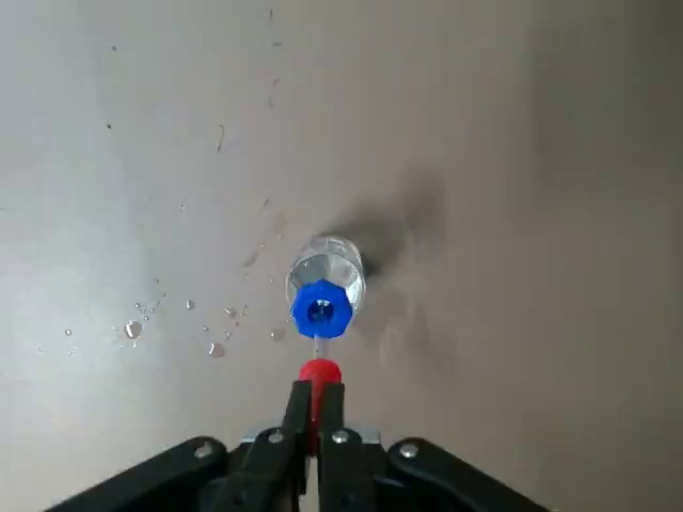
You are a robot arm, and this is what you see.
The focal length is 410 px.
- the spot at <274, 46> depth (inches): 11.9
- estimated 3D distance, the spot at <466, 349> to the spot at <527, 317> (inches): 2.3
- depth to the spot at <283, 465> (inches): 3.8
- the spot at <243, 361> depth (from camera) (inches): 14.3
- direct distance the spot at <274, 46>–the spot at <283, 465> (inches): 11.5
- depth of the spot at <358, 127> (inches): 12.5
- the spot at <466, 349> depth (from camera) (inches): 14.3
